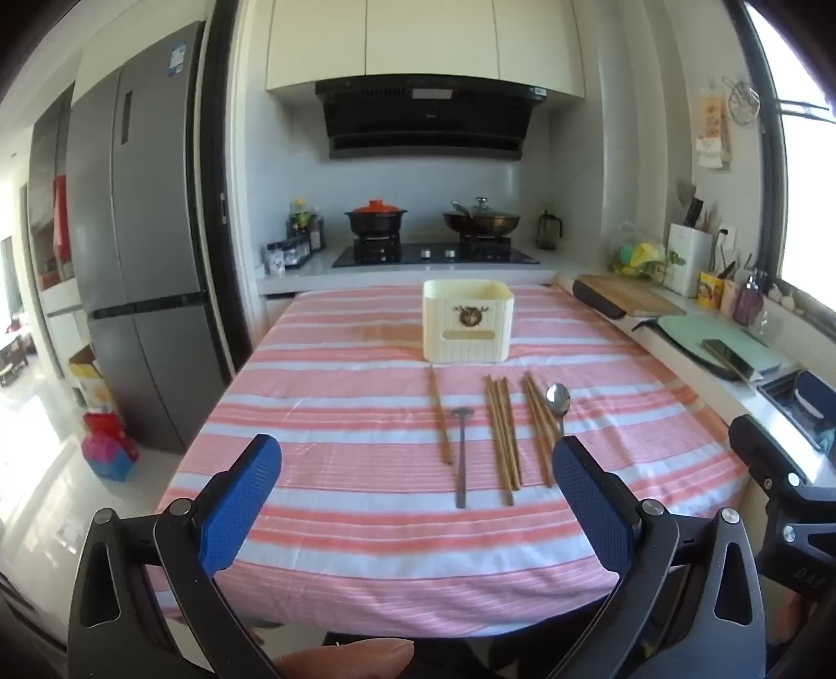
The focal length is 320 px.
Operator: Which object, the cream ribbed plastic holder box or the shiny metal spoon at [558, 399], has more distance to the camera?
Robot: The cream ribbed plastic holder box is further.
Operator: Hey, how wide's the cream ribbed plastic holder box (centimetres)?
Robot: Maybe 15.7 cm.
